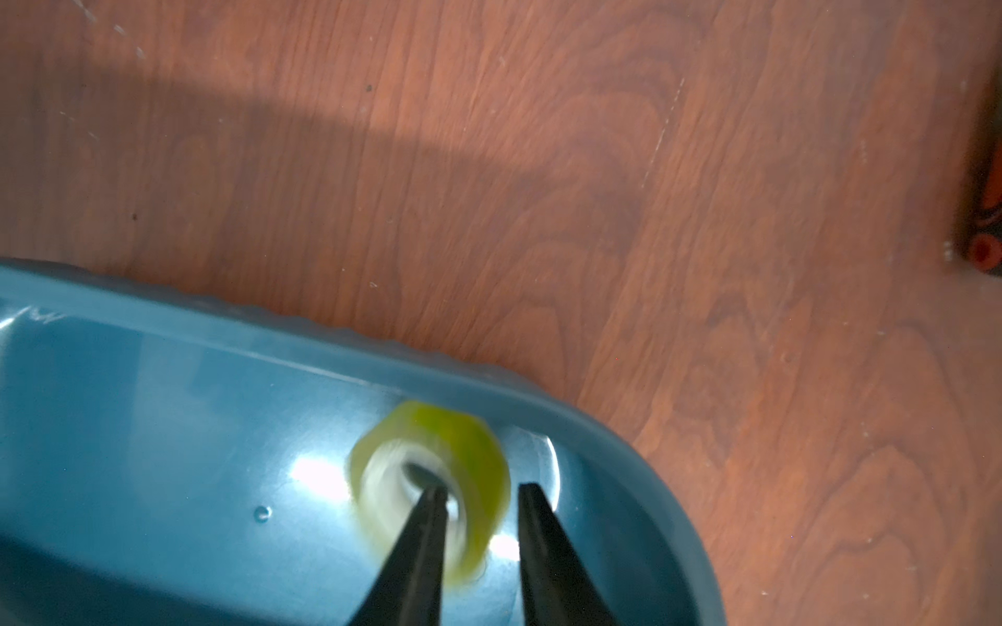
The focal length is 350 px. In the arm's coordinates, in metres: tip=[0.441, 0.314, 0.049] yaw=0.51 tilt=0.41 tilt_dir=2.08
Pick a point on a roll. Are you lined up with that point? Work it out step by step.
Roll: pixel (388, 472)
Spot straight below the gripper: (491, 496)
Gap right in the image ≈ -0.031 m
Gap up in the image ≈ 0.004 m
Image right, in the arm's axes = (cos(yaw), sin(yaw)) = (cos(0.51), sin(0.51)) = (0.873, 0.488)
Image up, in the arm's axes = (-sin(yaw), cos(yaw)) = (-0.488, 0.873)
Move = gap right × image right + gap up × image up = -0.031 × (0.873, 0.488) + 0.004 × (-0.488, 0.873) = (-0.029, -0.012) m
Target = tip + move = (0.441, 0.314) + (-0.029, -0.012) = (0.412, 0.302) m
Distance to move = √((-0.029)² + (-0.012)²) = 0.031 m
Lined up (within 0.02 m)? 0.031 ≥ 0.02, so no
